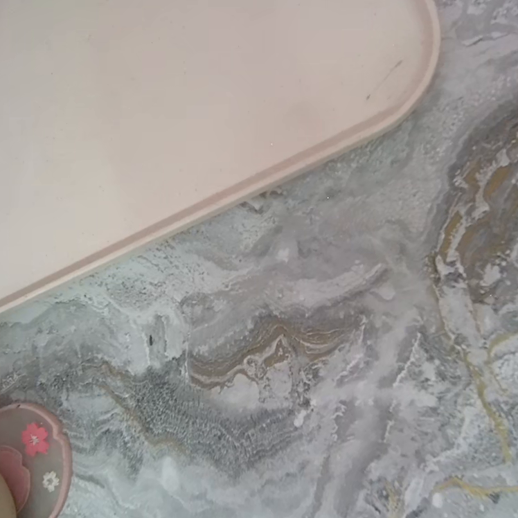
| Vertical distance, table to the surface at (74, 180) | 0 millimeters |
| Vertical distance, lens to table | 202 millimeters |
